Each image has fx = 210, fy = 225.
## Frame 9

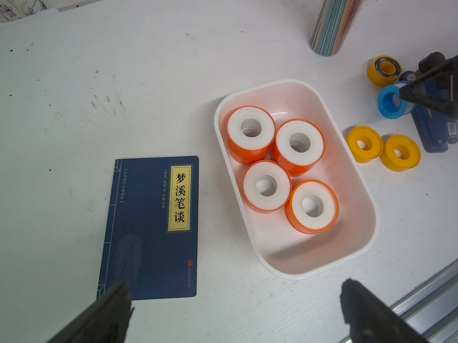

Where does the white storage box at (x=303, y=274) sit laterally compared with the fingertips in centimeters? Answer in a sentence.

Measured left/right from the fingertips, the white storage box at (x=303, y=274) sits 6.7 cm to the right.

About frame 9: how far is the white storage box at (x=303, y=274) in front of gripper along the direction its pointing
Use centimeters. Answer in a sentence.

The white storage box at (x=303, y=274) lies ahead of the gripper tips, along the gripper axis, by 9.7 cm.

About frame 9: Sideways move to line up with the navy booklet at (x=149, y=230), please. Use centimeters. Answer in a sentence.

Lining my fingers up with the navy booklet at (x=149, y=230) takes a sideways move of 13.0 cm to the left.

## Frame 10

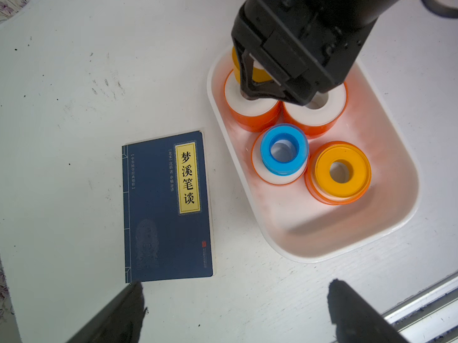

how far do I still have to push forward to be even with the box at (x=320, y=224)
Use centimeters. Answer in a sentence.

Counting only the direction the gripper points, the box at (x=320, y=224) is ahead of the jaw tips by 14.7 cm.

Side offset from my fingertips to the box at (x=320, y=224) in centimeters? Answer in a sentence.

The side offset from the fingertips to the box at (x=320, y=224) works out to 9.8 cm to the right.

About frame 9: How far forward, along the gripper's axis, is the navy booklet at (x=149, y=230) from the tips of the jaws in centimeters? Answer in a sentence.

The axial distance from the jaws to the navy booklet at (x=149, y=230) is 16.7 cm.

